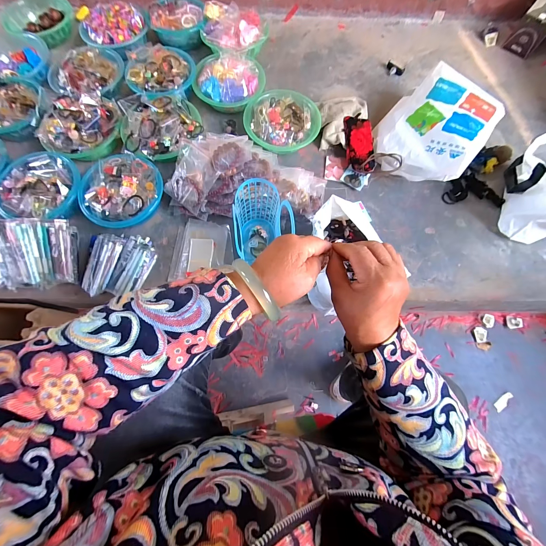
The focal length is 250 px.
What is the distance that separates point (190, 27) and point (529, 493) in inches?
74.06

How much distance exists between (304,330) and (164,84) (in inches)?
36.09

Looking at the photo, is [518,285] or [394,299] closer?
[394,299]

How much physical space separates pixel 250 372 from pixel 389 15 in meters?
1.547

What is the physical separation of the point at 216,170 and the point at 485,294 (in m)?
0.847

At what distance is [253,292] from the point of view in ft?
0.772

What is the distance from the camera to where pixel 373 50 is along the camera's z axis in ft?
3.293

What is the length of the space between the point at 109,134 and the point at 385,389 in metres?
0.953

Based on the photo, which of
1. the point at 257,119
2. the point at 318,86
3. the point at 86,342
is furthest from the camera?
the point at 318,86

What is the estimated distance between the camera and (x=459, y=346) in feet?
2.808

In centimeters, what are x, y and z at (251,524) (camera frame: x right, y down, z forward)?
(-1.5, 17.9, 17.8)

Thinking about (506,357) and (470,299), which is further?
(506,357)

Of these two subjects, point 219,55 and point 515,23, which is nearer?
point 219,55

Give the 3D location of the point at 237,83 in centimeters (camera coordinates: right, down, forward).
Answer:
(-11.2, -59.5, 78.6)

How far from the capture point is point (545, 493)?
29.33 inches

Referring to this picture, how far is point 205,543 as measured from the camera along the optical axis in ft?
0.507

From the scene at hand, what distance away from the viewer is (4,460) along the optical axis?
14.7cm

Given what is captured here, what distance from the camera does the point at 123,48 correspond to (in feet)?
2.886

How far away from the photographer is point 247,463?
0.229m

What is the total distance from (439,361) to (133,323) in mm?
951

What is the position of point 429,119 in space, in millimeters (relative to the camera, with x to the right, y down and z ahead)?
(471, -461, 750)

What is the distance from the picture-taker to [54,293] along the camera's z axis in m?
0.691

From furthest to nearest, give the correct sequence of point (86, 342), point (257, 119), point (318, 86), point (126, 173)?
point (318, 86), point (257, 119), point (126, 173), point (86, 342)
